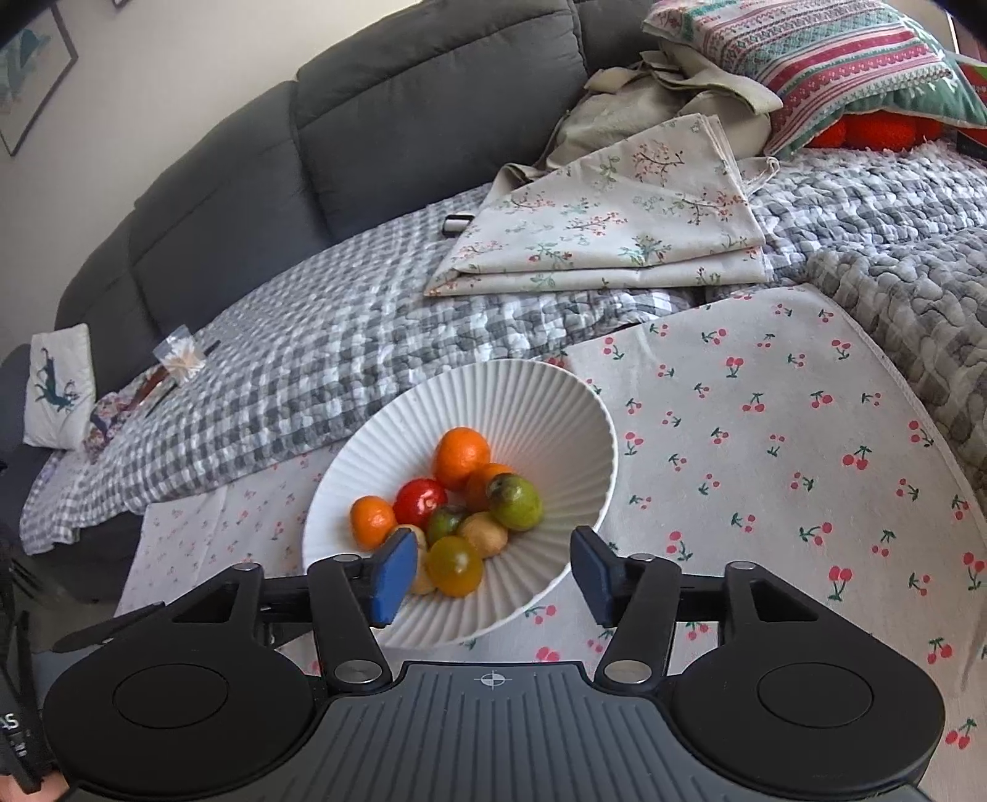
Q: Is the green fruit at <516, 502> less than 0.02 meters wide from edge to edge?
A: no
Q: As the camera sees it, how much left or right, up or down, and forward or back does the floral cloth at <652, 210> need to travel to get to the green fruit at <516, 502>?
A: left by 0.140 meters, down by 0.247 meters and back by 0.148 meters
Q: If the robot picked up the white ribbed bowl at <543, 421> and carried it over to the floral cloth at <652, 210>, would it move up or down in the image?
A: up
